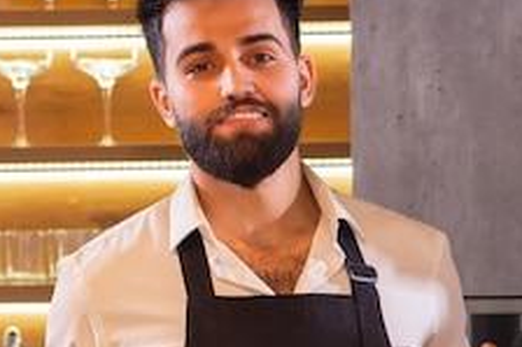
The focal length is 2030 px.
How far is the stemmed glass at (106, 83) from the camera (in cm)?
457.4
